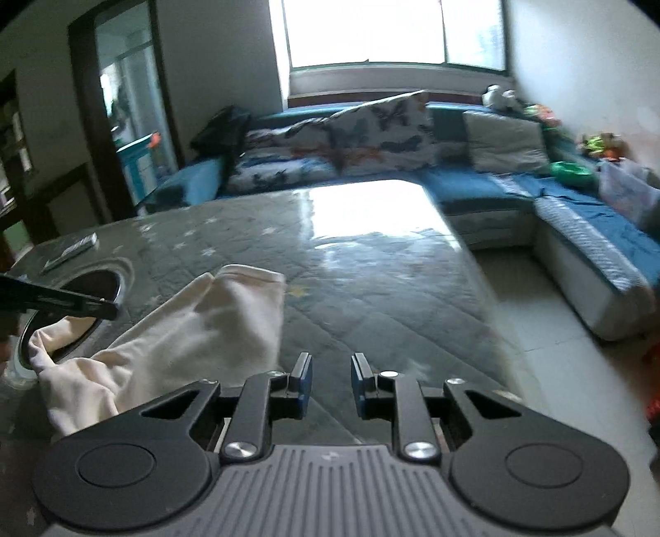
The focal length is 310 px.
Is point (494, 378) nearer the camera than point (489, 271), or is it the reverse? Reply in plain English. Point (494, 378) is in front.
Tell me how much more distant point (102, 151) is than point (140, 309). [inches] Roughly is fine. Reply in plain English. Approximately 57 inches.
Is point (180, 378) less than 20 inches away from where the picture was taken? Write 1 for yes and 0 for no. 1
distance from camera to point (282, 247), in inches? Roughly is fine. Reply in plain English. It's roughly 16 inches from the lens.
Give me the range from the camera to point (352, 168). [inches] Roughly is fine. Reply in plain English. Roughly 65 inches from the viewpoint.
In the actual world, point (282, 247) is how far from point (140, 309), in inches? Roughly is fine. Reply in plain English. About 8 inches, straight-line.
